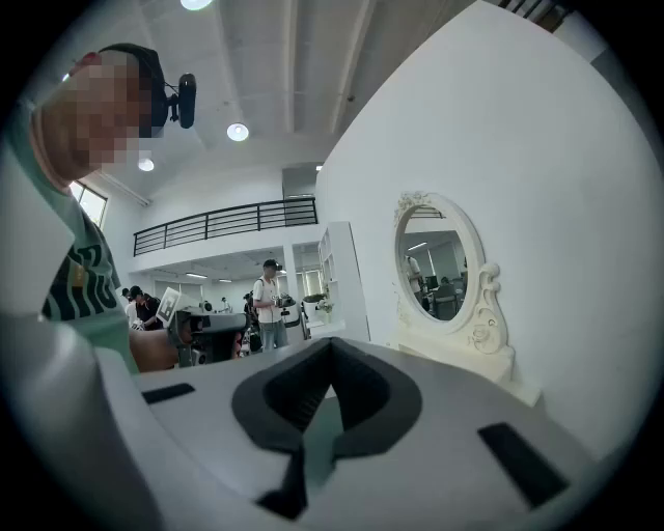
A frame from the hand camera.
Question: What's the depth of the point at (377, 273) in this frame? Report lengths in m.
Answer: 1.22 m

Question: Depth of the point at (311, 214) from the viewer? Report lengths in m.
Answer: 3.88 m

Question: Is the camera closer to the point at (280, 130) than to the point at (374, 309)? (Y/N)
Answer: N

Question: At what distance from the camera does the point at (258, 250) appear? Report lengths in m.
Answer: 3.59 m

